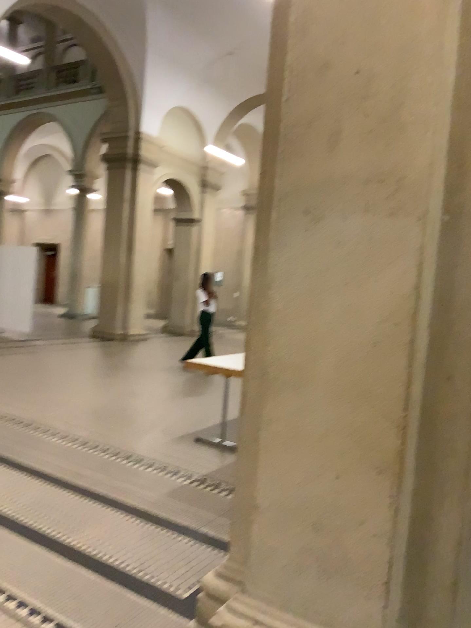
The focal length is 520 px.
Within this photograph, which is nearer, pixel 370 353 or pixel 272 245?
pixel 370 353

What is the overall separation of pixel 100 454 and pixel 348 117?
3.43 metres

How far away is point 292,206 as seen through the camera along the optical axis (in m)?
1.92

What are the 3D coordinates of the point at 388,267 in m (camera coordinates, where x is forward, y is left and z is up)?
(1.74, -0.51, 0.15)

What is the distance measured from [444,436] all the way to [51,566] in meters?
1.99

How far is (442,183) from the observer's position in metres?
1.78

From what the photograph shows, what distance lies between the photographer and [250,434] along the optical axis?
2.08 m

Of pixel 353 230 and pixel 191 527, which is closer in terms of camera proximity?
pixel 353 230

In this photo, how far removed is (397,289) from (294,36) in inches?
39.8

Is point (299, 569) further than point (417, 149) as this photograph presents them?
Yes

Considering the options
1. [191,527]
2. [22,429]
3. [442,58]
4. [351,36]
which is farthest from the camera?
[22,429]

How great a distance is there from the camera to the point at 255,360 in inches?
79.6

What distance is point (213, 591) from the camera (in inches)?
87.3

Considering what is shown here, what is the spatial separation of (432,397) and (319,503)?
546 mm

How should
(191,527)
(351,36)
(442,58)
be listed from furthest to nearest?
(191,527), (351,36), (442,58)

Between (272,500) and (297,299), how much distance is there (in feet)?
2.47

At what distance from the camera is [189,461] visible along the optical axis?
4.25m

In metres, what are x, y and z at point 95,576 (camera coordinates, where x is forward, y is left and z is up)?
(2.54, 0.67, -1.27)

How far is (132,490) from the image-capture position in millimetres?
3611

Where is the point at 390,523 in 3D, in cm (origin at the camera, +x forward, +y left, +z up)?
(174, -51, -69)

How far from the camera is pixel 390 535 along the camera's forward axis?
5.73ft

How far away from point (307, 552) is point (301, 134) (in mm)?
1503

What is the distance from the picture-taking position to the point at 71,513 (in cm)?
320
